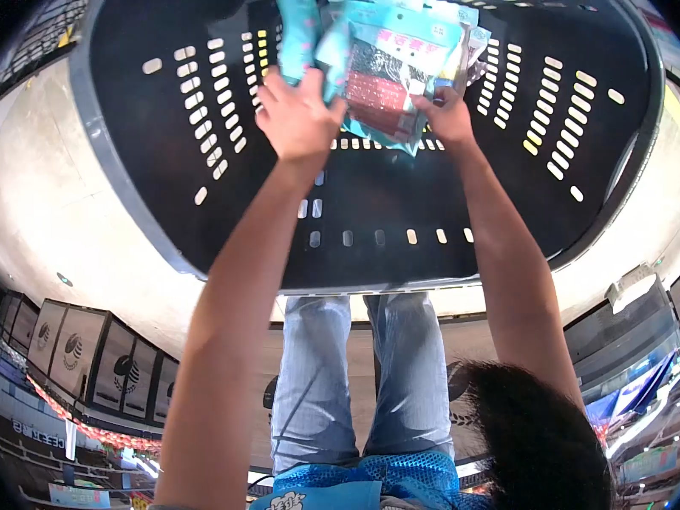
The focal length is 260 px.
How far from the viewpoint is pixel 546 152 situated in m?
0.262

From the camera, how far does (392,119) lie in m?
0.325

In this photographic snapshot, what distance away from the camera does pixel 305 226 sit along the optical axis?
304 mm

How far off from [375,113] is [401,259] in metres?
0.218

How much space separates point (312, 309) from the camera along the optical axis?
1.291ft

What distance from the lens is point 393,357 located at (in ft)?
1.302

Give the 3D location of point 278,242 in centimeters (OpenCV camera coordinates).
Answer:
(-5.0, -1.1, 20.8)

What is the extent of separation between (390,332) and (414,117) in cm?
34.3

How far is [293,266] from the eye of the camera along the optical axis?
0.276m

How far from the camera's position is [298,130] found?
0.228 m

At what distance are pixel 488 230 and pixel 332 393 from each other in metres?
0.308

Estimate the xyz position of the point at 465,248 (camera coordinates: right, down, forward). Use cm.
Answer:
(14.6, -0.9, 27.9)

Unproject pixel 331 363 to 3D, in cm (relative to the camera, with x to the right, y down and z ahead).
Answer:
(-1.4, 16.1, 36.4)

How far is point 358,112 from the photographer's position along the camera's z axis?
351 millimetres

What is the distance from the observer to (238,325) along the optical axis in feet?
0.532

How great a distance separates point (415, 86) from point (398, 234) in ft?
0.657
